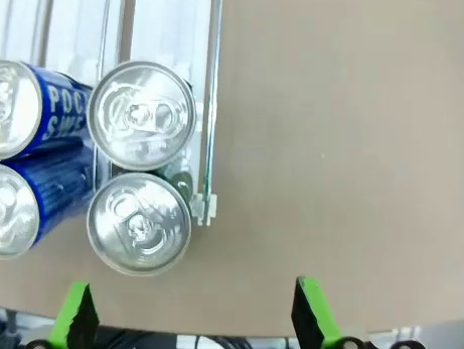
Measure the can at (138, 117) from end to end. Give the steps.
Actual size ≈ 5.1 cm
Endpoints: (103, 153), (179, 77)
Size in pixels = √((179 − 103)² + (153 − 77)²) = 107 px
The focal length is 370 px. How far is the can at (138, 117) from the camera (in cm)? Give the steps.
Distance from the camera = focal length × actual size ÷ size in pixels = 370 × 5.1 ÷ 107 = 17.6 cm
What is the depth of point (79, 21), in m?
0.288
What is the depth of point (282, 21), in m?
0.298
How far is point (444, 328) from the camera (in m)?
1.356
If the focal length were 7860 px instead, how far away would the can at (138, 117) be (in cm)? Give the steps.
Distance from the camera = focal length × actual size ÷ size in pixels = 7860 × 5.1 ÷ 107 = 374.6 cm
